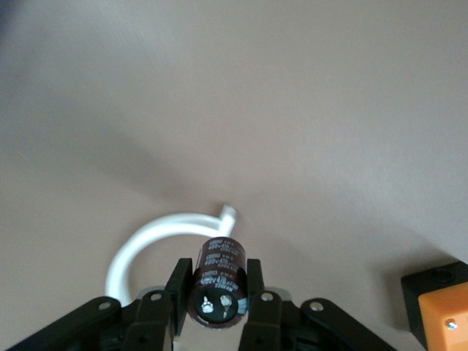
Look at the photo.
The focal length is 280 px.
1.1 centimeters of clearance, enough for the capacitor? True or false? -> False.
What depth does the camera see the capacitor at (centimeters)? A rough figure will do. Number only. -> 13
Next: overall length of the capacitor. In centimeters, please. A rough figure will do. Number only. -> 5
